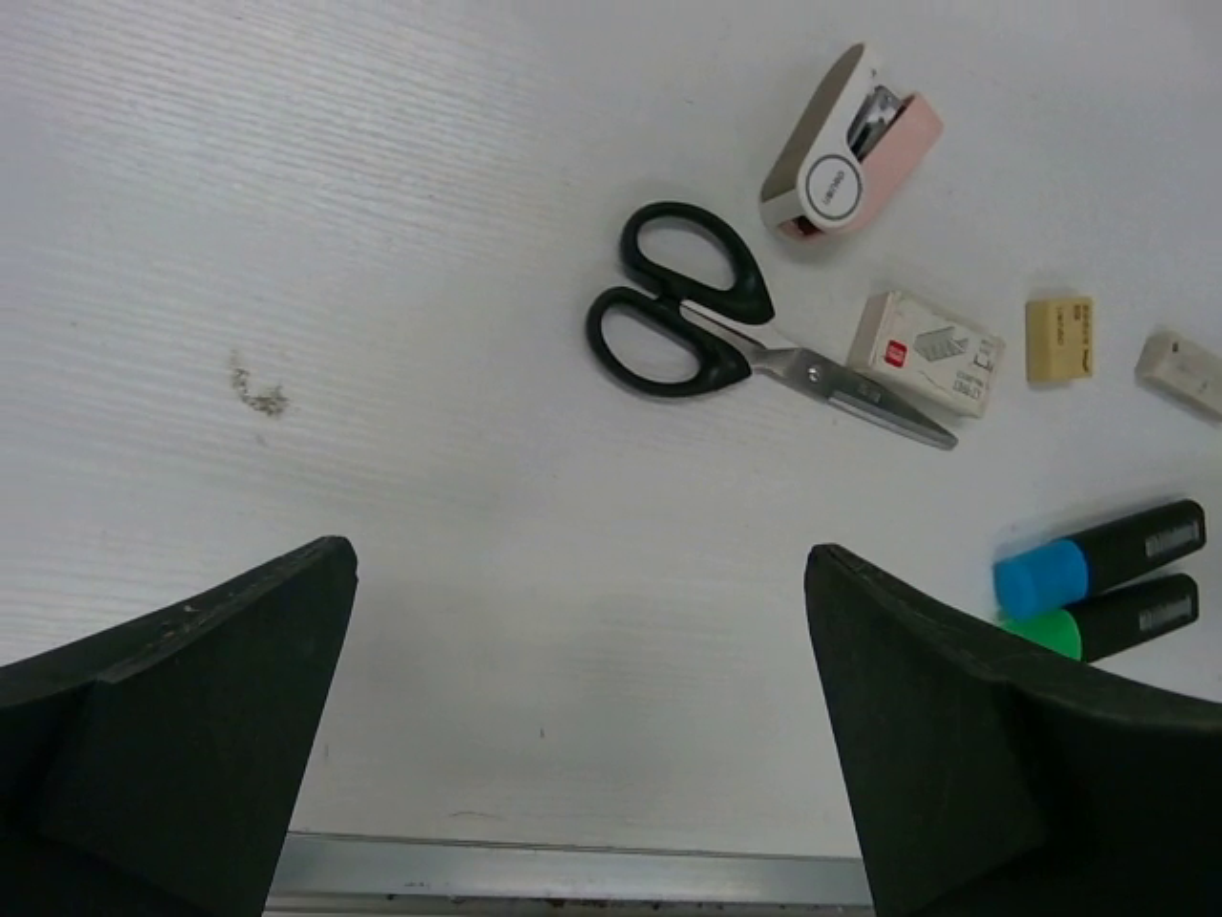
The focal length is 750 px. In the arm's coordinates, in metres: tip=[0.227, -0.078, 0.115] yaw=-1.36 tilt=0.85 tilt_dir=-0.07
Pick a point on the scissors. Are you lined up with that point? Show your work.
Scissors: pixel (722, 325)
Where the gripper would land if it went straight down: (492, 496)
Offset right in the image ≈ 0.079 m
Offset up in the image ≈ 0.058 m
Image right, in the arm's axes = (cos(yaw), sin(yaw)) = (cos(-1.36), sin(-1.36)) = (0.209, -0.978)
Image up, in the arm's axes = (-sin(yaw), cos(yaw)) = (0.978, 0.209)
Move = offset right * image right + offset up * image up = 0.079 * (0.209, -0.978) + 0.058 * (0.978, 0.209) = (0.073, -0.065) m
New position = tip + move = (0.227, -0.078) + (0.073, -0.065) = (0.300, -0.143) m
Length of the move = sqrt(0.073^2 + (-0.065)^2) = 0.098 m
Lined up (within 0.02 m)? 0.098 >= 0.02, so no
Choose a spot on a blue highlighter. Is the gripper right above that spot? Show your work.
Blue highlighter: pixel (1075, 568)
Where the gripper would land if it went straight down: (492, 496)
Offset right in the image ≈ 0.233 m
Offset up in the image ≈ -0.035 m
Image right, in the arm's axes = (cos(yaw), sin(yaw)) = (cos(-1.36), sin(-1.36)) = (0.209, -0.978)
Image up, in the arm's axes = (-sin(yaw), cos(yaw)) = (0.978, 0.209)
Move = offset right * image right + offset up * image up = 0.233 * (0.209, -0.978) + (-0.035) * (0.978, 0.209) = (0.014, -0.235) m
New position = tip + move = (0.227, -0.078) + (0.014, -0.235) = (0.241, -0.313) m
Length of the move = sqrt(0.014^2 + (-0.235)^2) = 0.235 m
Lined up (within 0.02 m)? 0.235 >= 0.02, so no
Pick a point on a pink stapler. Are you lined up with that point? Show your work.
Pink stapler: pixel (860, 142)
Where the gripper would land if it went straight down: (492, 496)
Offset right in the image ≈ 0.122 m
Offset up in the image ≈ 0.119 m
Image right, in the arm's axes = (cos(yaw), sin(yaw)) = (cos(-1.36), sin(-1.36)) = (0.209, -0.978)
Image up, in the arm's axes = (-sin(yaw), cos(yaw)) = (0.978, 0.209)
Move = offset right * image right + offset up * image up = 0.122 * (0.209, -0.978) + 0.119 * (0.978, 0.209) = (0.142, -0.094) m
New position = tip + move = (0.227, -0.078) + (0.142, -0.094) = (0.369, -0.172) m
Length of the move = sqrt(0.142^2 + (-0.094)^2) = 0.170 m
Lined up (within 0.02 m)? 0.170 >= 0.02, so no
